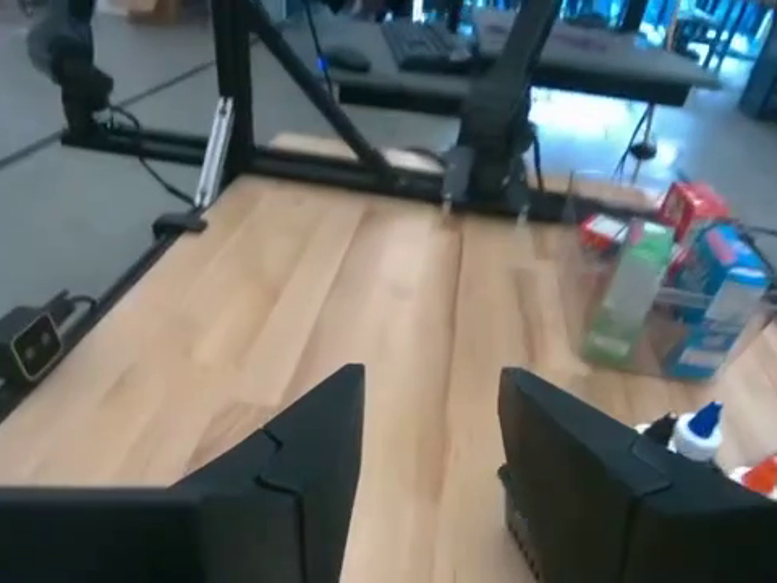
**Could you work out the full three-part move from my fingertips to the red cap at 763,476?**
194 mm to the right, then 140 mm down, then 139 mm forward.

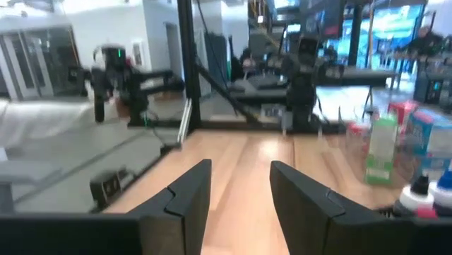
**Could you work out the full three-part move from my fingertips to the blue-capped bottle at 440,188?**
232 mm to the right, then 96 mm down, then 120 mm forward.

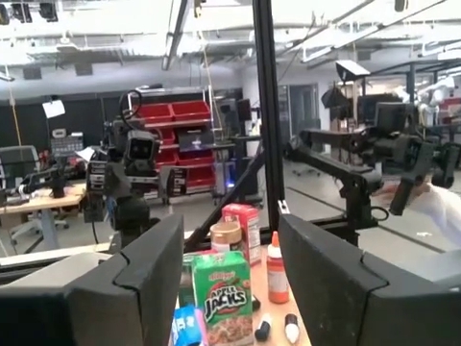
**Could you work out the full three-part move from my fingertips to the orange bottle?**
106 mm to the right, then 270 mm down, then 332 mm forward.

